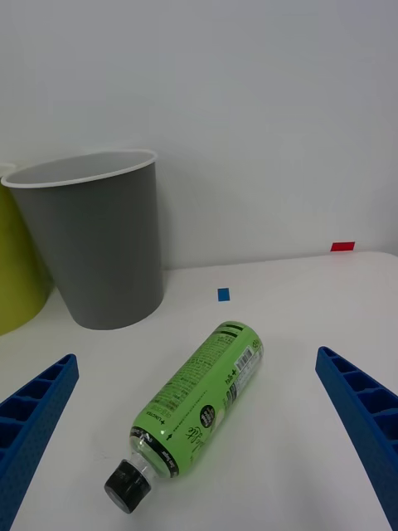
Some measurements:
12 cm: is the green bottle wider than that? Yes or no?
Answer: no
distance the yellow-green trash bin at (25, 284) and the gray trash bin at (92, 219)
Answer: ~21.2 cm
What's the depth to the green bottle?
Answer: ~26.6 cm
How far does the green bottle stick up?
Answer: ~6.4 cm
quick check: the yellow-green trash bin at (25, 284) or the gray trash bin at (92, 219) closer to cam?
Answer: the gray trash bin
